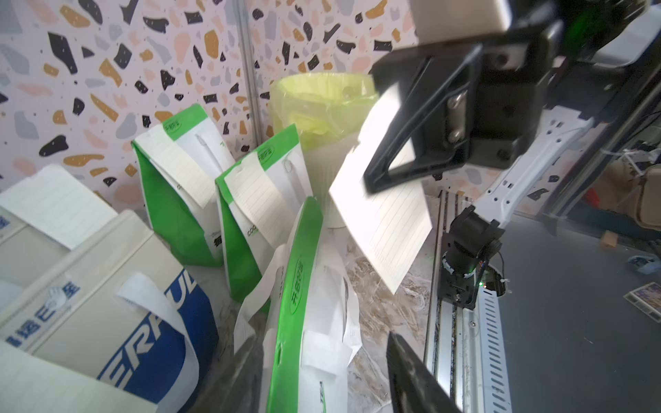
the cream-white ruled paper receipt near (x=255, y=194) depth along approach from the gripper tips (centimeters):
23
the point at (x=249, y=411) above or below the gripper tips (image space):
below
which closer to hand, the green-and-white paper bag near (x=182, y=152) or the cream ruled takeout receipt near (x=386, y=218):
cream ruled takeout receipt
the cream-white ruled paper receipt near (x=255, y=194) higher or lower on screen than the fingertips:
higher
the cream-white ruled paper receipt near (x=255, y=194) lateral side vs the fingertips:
left
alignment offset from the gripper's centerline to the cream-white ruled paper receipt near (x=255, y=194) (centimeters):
10 left / 3 down
